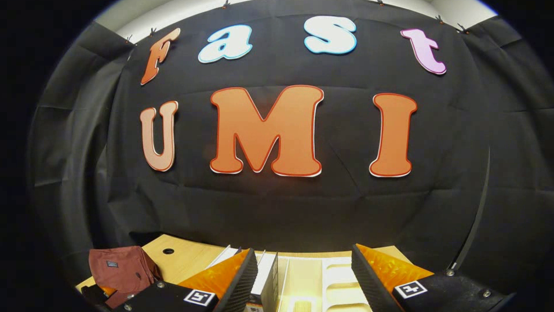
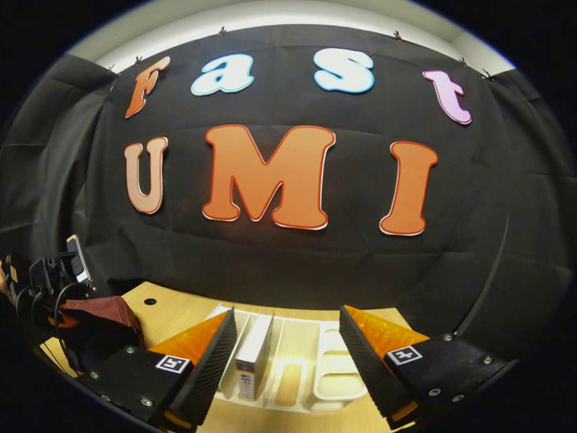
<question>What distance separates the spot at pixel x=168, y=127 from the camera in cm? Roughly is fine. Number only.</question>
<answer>52</answer>
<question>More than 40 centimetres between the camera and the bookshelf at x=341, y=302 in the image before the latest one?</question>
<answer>No</answer>
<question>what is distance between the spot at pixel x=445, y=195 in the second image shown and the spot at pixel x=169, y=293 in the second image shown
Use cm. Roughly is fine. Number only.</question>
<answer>110</answer>
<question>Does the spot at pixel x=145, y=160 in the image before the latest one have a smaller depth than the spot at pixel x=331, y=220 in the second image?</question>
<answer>No</answer>
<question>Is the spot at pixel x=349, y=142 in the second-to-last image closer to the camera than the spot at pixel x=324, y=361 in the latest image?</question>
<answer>No</answer>
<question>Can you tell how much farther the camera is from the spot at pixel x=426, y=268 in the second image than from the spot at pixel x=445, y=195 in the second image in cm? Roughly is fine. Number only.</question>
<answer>9</answer>
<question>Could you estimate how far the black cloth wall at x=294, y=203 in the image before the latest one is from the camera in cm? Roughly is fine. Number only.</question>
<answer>58</answer>
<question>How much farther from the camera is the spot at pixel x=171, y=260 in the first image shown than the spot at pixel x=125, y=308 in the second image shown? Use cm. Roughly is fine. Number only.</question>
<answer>15</answer>
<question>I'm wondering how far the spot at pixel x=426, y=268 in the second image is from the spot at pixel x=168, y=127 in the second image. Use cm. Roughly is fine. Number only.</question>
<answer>103</answer>
